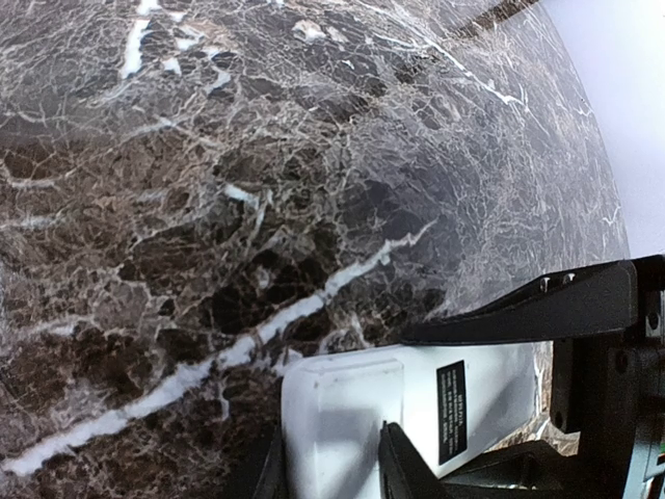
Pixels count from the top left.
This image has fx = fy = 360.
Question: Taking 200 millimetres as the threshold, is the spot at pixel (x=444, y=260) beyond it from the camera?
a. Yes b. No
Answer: b

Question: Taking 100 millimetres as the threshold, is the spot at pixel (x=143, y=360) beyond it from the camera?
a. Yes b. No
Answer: b

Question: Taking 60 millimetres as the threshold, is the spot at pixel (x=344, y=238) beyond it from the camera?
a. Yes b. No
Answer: a

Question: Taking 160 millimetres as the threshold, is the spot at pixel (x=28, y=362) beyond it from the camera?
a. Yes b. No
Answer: b

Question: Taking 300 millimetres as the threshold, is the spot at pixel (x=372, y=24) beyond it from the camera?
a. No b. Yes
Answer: a

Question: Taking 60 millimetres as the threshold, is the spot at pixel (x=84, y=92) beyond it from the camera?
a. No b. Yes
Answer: b

